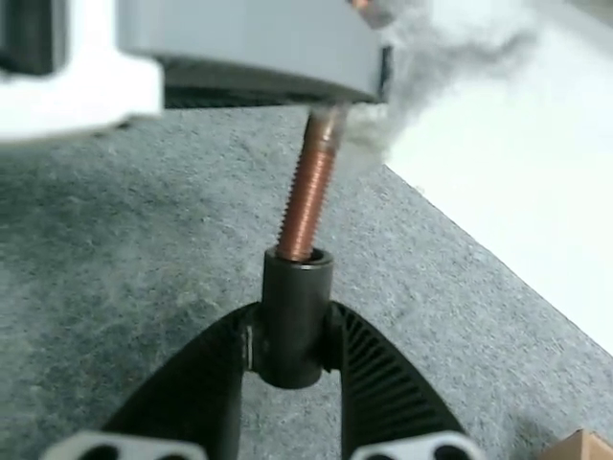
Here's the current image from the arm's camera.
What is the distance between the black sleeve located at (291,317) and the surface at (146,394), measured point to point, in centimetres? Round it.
Just about 4cm.

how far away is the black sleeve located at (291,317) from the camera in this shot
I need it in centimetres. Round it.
Roughly 11cm from the viewpoint.

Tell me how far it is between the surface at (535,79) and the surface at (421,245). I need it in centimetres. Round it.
The distance is about 18cm.

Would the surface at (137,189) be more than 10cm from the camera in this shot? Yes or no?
yes

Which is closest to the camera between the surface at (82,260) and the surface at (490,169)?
The surface at (82,260).

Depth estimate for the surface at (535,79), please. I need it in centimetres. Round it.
The surface at (535,79) sits about 40cm away.

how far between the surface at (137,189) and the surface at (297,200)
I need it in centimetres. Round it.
Estimated: 21cm.

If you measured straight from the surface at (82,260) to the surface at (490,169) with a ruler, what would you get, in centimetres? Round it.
Around 37cm, point to point.

